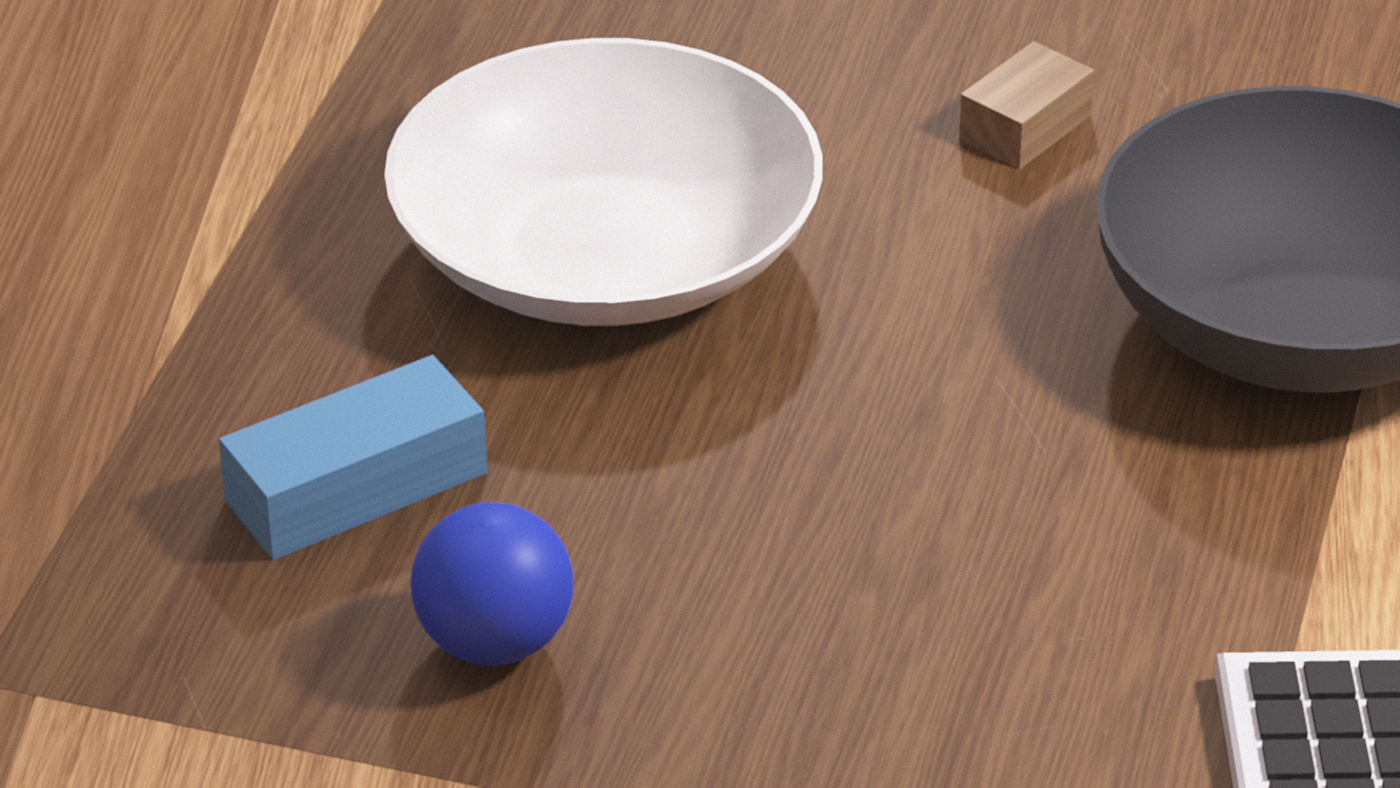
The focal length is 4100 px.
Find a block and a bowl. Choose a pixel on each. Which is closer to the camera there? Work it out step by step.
Block: at (353, 456), depth ≈ 148.0 cm
Bowl: at (604, 179), depth ≈ 164.9 cm
Compare the depths: 148.0 < 164.9
Closer: block
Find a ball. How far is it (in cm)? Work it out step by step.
Position in the image: (491, 583)
Edges: (410, 583), (572, 583)
Size in the image = 572 − 410 = 162 px
Real size ≈ 5.6 cm
Depth = focal length × real size ÷ size in the image = 4100 × 5.6 ÷ 162 = 141.7 cm
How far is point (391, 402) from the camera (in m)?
1.503
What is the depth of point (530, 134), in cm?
165.5
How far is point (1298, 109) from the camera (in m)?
1.616
